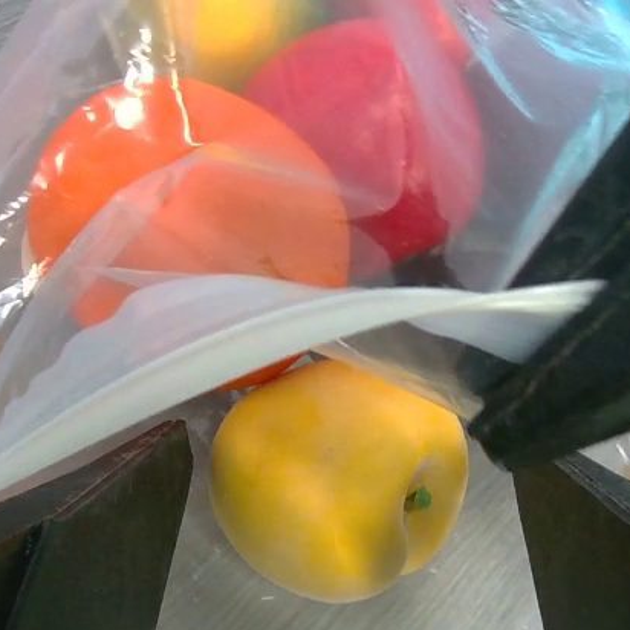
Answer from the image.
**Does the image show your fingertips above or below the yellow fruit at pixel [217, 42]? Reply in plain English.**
The fingertips appear below the yellow fruit at pixel [217, 42] in the image.

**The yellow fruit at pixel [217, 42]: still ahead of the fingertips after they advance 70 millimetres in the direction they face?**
Yes.

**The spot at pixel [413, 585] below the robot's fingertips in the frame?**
Yes.

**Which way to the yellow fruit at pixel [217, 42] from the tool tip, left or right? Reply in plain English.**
Left, judging by the image.

